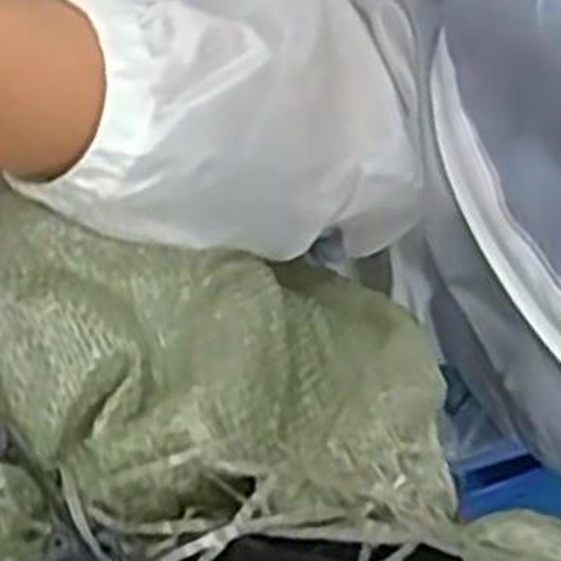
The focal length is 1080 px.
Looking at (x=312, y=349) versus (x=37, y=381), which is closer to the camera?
(x=37, y=381)

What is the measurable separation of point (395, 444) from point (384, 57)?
0.521 feet

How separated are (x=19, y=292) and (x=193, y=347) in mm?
52

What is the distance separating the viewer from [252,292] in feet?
1.087

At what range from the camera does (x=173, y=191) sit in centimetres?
30.6

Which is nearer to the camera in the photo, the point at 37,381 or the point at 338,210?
the point at 37,381

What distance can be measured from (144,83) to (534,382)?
0.172m

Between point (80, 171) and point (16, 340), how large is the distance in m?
0.051

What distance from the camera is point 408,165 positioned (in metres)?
0.360

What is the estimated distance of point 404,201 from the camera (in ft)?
1.200

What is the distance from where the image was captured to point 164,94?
0.987 feet

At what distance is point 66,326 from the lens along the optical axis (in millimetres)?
304

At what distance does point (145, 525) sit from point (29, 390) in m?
0.049

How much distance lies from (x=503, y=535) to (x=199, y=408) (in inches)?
3.11

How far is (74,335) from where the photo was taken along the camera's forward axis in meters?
0.303

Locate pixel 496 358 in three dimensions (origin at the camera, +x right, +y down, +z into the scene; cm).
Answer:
(7.3, 2.6, 38.9)

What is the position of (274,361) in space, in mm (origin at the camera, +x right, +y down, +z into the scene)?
(-2, 23, 317)

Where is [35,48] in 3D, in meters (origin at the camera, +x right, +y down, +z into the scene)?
(-0.064, -0.060, 0.273)

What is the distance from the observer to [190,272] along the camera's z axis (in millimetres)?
343

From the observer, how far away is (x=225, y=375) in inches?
11.67
